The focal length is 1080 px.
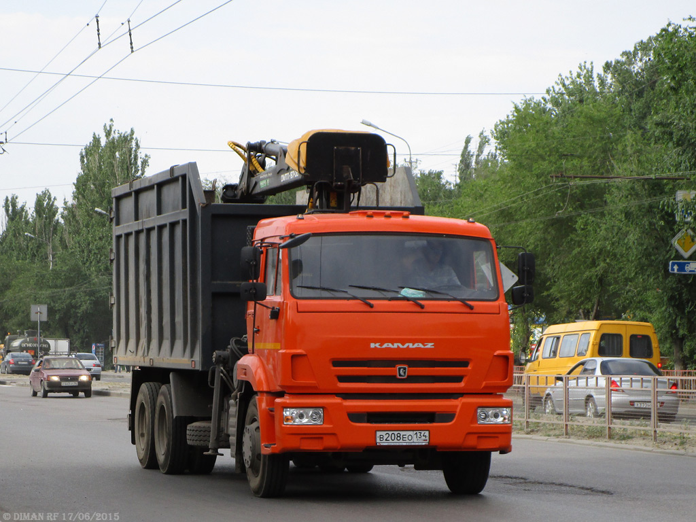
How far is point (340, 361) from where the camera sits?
941 cm

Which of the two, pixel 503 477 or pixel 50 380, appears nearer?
pixel 503 477

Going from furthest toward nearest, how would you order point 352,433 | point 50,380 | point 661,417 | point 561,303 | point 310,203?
point 561,303 → point 50,380 → point 661,417 → point 310,203 → point 352,433

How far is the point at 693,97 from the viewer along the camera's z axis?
27000mm

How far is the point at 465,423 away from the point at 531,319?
4299 centimetres

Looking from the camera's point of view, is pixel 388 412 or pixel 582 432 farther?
pixel 582 432

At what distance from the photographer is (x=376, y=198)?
39.4ft

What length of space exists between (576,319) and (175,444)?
3786 centimetres

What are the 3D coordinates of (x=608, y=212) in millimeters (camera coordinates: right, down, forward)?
(9783, -1824, 40406)

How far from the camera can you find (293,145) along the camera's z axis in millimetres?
11906

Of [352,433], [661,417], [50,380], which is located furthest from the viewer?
[50,380]

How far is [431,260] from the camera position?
9.91m

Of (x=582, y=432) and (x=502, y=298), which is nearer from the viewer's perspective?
(x=502, y=298)

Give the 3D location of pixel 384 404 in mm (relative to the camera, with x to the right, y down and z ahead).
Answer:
(320, 1263, 9461)

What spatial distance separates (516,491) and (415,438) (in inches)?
80.7

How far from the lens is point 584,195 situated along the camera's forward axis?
45.2 metres

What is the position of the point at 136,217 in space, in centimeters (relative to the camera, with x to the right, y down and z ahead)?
(-273, -56, 1392)

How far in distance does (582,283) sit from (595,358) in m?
19.6

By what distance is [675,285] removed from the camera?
3503cm

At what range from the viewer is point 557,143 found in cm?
4647

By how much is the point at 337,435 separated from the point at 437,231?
2131mm

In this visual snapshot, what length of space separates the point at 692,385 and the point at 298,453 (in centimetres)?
914

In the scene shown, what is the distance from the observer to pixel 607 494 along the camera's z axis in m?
10.8
